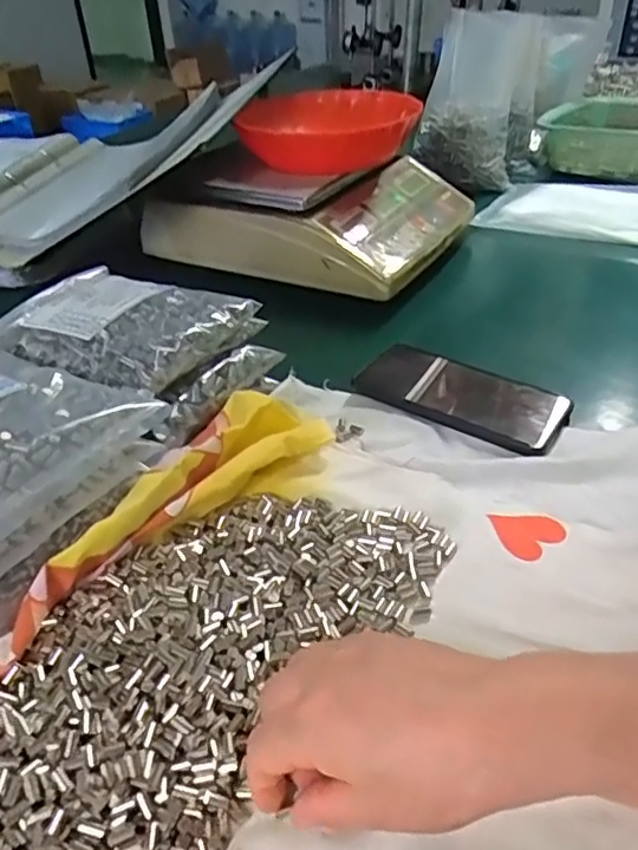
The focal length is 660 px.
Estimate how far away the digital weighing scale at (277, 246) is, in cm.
79.8
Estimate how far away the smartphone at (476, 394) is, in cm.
52.9
